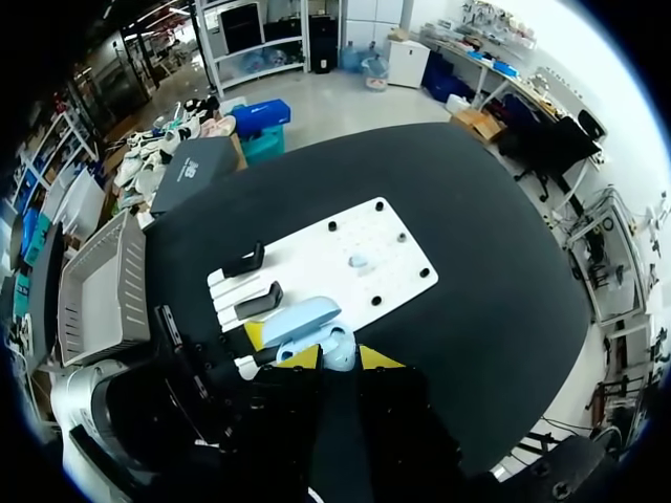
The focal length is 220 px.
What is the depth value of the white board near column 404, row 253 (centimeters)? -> 30.5 centimeters or so.
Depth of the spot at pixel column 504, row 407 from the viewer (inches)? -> 8.8 inches or so.
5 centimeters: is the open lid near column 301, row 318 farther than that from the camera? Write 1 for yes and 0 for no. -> 1
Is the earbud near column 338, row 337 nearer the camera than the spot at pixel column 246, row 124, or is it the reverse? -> It's the earbud near column 338, row 337.
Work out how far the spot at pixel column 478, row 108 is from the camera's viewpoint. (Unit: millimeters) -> It's about 1577 millimeters away.
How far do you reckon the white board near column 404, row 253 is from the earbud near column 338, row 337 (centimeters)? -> That's roughly 22.2 centimeters.
